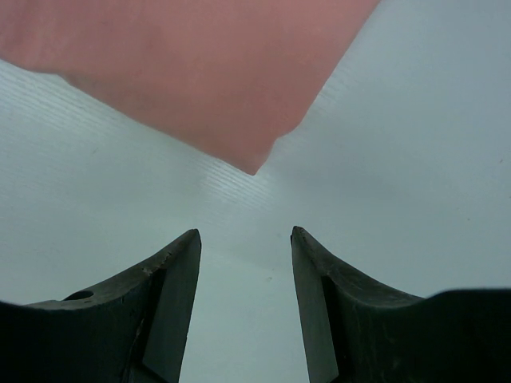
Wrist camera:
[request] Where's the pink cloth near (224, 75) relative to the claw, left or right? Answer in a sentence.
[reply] With the gripper as reference, the pink cloth near (224, 75) sits to the left.
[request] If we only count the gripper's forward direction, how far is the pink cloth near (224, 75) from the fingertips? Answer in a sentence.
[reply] Moving straight along its axis, the tool tip reaches the level of the pink cloth near (224, 75) after 0.090m.
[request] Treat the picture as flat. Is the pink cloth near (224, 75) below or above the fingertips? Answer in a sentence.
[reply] The pink cloth near (224, 75) appears above the fingertips in the picture.
